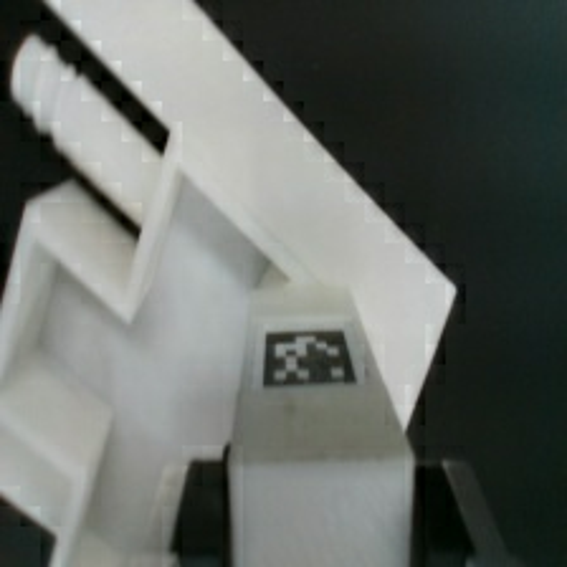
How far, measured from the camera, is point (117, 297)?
12.8 centimetres

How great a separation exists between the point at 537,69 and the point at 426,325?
7.6cm

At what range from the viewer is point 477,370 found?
0.169m

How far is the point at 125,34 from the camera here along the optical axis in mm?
115

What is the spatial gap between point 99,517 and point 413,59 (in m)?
0.161

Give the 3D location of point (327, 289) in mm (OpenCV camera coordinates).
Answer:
(13, 2, 128)

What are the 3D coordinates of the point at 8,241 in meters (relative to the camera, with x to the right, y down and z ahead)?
(-0.103, -0.008, 0.148)

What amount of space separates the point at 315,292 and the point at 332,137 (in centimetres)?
4.1

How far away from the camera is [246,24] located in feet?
0.472

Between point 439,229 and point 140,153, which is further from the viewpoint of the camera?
point 439,229

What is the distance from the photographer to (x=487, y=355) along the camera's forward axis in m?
0.168

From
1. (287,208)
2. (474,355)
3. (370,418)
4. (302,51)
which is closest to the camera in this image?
(370,418)

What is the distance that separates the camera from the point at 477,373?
0.555 ft

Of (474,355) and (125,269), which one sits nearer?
(125,269)

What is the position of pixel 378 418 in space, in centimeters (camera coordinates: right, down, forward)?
(1.7, 1.5, 7.5)

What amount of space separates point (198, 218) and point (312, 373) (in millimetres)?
81

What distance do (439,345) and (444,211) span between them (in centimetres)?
3.2

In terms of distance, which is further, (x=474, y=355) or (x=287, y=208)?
(x=474, y=355)

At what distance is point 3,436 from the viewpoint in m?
0.147

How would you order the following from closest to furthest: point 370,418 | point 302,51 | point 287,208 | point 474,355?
1. point 370,418
2. point 287,208
3. point 302,51
4. point 474,355

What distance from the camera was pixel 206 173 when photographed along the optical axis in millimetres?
122

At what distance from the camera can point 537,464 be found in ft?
0.579
